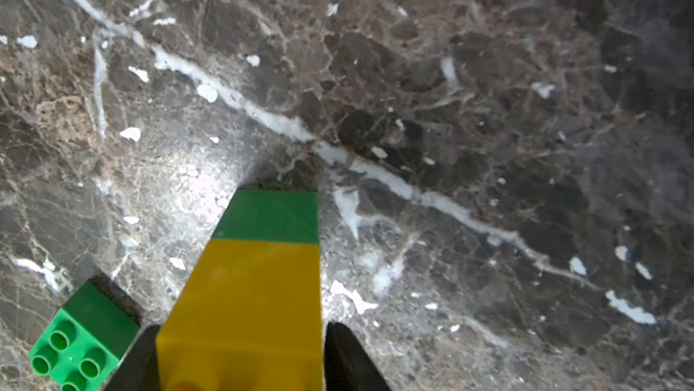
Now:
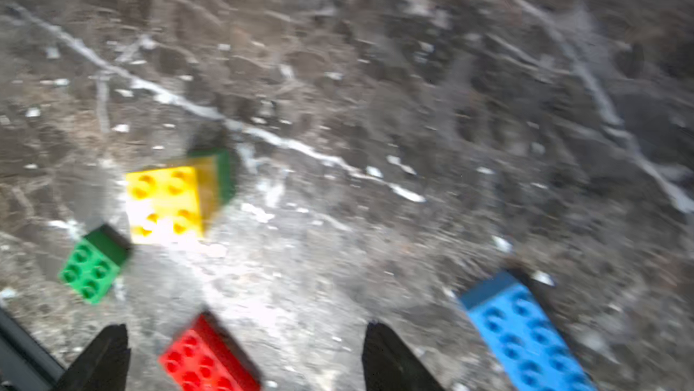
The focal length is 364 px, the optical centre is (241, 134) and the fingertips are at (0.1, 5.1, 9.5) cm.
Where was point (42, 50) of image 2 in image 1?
out of view
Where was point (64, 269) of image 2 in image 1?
[36, 348]
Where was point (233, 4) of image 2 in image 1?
out of view
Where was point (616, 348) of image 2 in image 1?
out of view
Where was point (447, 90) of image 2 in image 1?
out of view
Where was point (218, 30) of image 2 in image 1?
out of view
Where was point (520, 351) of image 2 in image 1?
out of view
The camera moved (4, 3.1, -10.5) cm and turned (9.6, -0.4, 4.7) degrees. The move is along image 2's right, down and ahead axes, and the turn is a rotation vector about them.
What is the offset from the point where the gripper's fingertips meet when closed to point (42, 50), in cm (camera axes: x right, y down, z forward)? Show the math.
Same point in image 1: out of view, so can't triangulate
Depth by eye ≈ 25.7 cm
Right of the camera ≈ -14.1 cm
Down from the camera ≈ -5.5 cm
From the fingertips = (right, down, depth) - fingertips = (-14.1, -5.5, 25.7) - (0.1, 5.1, 9.5) = (-14.2, -10.6, 16.2) cm
If I closed now, would that point be between the fingertips? no
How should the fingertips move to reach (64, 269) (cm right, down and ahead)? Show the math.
Same point in image 1: (36, 348)
Lens distortion: small
Corrected for the turn = (36, 348) rotated by (-9.6, 0.4, -4.7) degrees = (36, 458)
Disparity in y = 458 - 269 = 189 px
Pixels from centre = 458 - 134 = 324 px
Depth = (focal length · move down - pixels from centre · move ahead) / disparity = (364 · 3.1 - 324 · (-10.5)) / 189 = (1128.4 - (-3402)) / 189 = 4530.4 / 189 = 24.0 cm
Right of the camera ≈ -11.7 cm
Down from the camera ≈ 8.3 cm
From the fingertips = (right, down, depth) - fingertips = (-11.7, 8.3, 24.0) - (0.1, 5.1, 9.5) = (-11.8, 3.2, 14.5) cm
If I closed now, would that point be between the fingertips? no
